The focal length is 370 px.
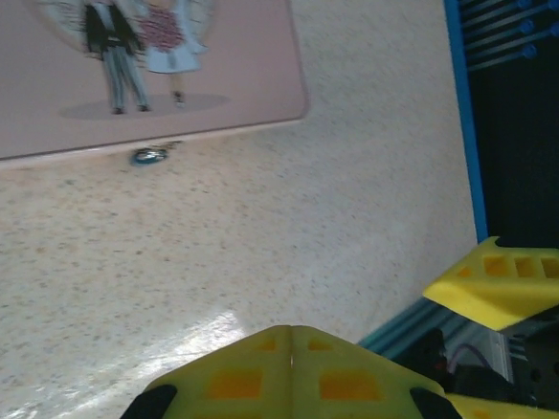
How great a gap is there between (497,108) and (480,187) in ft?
0.458

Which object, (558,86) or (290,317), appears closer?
(290,317)

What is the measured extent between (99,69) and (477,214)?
638mm

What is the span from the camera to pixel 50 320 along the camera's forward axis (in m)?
0.269

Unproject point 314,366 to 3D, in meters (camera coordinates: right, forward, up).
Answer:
(0.007, 0.069, -0.029)

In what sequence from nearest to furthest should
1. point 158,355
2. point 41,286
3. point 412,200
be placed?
point 41,286 → point 158,355 → point 412,200

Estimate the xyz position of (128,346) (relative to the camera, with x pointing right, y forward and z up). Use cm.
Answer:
(-12.1, 30.0, -11.0)

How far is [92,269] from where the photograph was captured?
28.5 cm

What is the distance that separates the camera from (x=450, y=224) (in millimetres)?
588

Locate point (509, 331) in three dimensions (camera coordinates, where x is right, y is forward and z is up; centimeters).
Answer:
(11.8, 18.8, -6.3)

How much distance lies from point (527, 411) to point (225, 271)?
0.866ft

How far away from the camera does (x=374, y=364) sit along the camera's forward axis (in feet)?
0.229

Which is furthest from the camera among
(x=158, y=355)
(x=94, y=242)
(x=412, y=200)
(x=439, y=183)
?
(x=439, y=183)

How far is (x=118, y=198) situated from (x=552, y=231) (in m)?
0.651

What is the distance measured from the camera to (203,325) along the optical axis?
1.111 feet

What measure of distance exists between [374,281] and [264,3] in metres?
0.347

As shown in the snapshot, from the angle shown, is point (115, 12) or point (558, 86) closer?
point (115, 12)

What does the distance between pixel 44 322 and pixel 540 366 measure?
0.309 m

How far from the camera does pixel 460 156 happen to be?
2.000 ft

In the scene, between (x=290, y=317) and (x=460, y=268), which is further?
(x=290, y=317)

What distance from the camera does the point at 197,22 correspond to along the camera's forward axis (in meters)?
0.244

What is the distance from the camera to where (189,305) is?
13.02 inches

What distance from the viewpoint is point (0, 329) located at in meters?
0.252
